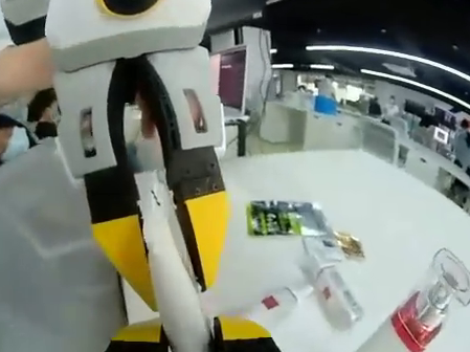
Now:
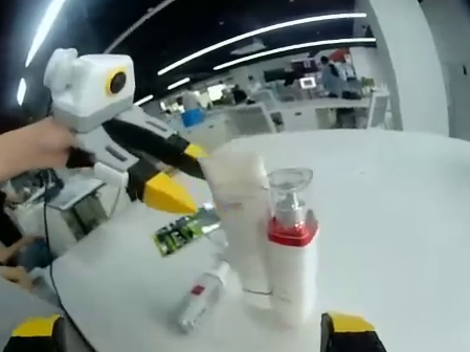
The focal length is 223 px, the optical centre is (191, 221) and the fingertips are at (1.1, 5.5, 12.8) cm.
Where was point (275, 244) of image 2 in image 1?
[394, 332]
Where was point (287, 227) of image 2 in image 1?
[417, 323]
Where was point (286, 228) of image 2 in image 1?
[415, 323]
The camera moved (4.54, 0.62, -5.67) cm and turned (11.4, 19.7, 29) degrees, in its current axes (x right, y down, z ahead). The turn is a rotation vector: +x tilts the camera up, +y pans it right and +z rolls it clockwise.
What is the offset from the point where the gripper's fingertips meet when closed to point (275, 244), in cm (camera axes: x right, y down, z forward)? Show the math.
Same point in image 1: (394, 332)
Lens distortion: too large to triangulate
Depth ~ 16.8 cm
Right of the camera ~ 6.7 cm
Down from the camera ~ 1.8 cm
Offset = (right, down, depth) - fingertips = (6.7, 1.8, 16.8) - (1.1, 5.5, 12.8) = (5.6, -3.7, 4.0) cm
If I closed now, would that point be between the fingertips? no
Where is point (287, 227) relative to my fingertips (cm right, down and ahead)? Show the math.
Same point in image 1: (417, 323)
Lens distortion: too large to triangulate
Depth ~ 15.9 cm
Right of the camera ~ 7.3 cm
Down from the camera ~ 0.5 cm
Offset = (right, down, depth) - fingertips = (7.3, 0.5, 15.9) - (1.1, 5.5, 12.8) = (6.2, -5.0, 3.1) cm
If I closed now, would that point be between the fingertips? no
